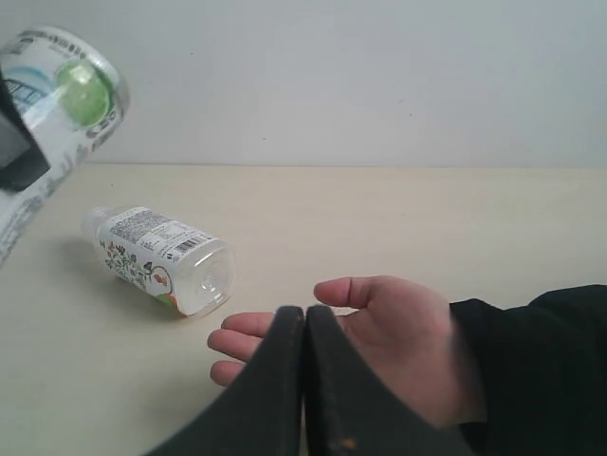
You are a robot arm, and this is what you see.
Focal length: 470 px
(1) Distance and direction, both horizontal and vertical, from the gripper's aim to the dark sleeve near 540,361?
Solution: right 4.2 inches and down 2.6 inches
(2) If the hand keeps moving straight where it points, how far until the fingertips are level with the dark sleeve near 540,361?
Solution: approx. 3.0 inches
